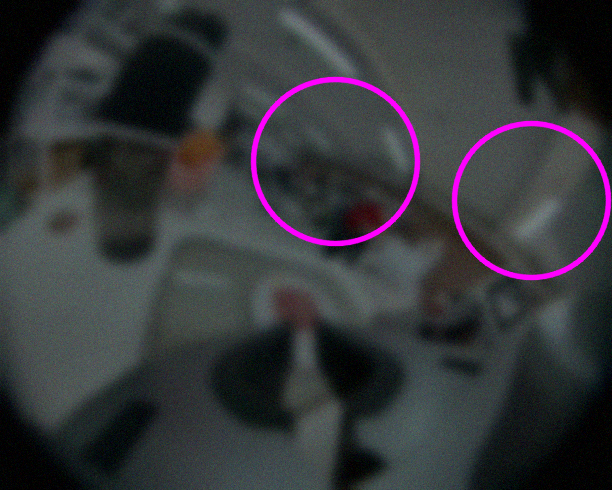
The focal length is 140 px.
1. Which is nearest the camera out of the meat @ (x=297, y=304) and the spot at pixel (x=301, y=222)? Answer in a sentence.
Looking at the meat @ (x=297, y=304) and the spot at pixel (x=301, y=222), the camera sits closer to the meat @ (x=297, y=304).
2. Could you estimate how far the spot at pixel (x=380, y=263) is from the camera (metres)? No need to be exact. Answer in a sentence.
The estimated depth of the spot at pixel (x=380, y=263) from the camera is 1.2 m.
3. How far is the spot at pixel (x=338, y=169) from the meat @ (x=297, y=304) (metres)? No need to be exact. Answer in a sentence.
Measured point to point, the spot at pixel (x=338, y=169) and the meat @ (x=297, y=304) are 5.9 m apart.
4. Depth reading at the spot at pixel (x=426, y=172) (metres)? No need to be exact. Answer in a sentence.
The photo places the spot at pixel (x=426, y=172) at a depth of 2.5 m.
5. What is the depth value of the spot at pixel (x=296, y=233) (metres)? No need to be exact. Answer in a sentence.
From where the picture was taken, the spot at pixel (x=296, y=233) is about 3.0 m away.
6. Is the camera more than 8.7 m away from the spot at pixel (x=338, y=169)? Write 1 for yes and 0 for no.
0
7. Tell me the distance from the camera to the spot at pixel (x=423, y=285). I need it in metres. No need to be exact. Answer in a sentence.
Along the camera's viewing axis, the spot at pixel (x=423, y=285) is 2.8 m out.
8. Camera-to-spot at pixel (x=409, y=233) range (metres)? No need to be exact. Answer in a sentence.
In this image, the depth of the spot at pixel (x=409, y=233) is roughly 3.2 m.
